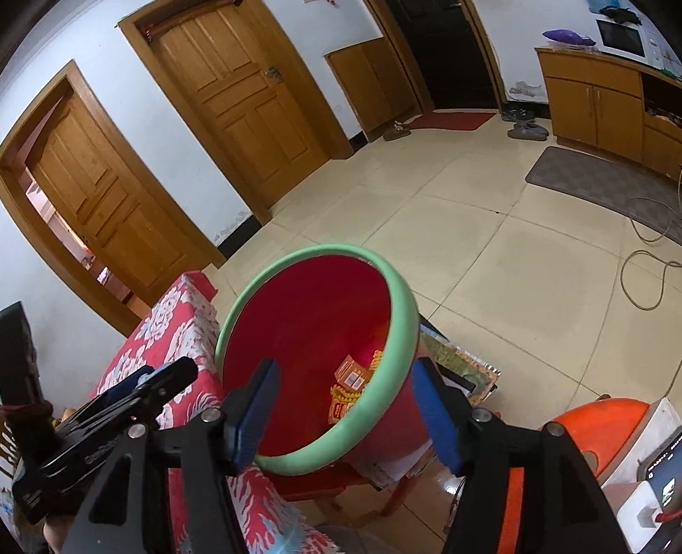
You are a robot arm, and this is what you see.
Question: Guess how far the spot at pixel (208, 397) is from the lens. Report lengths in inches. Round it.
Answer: 8 inches.

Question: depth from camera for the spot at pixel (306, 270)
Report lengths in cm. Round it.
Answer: 33 centimetres.

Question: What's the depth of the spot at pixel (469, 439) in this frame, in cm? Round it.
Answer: 6 centimetres.

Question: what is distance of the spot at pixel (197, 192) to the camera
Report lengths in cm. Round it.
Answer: 156 centimetres.

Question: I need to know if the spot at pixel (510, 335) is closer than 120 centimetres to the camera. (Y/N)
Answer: Y.

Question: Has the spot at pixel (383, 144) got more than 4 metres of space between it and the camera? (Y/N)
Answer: N.

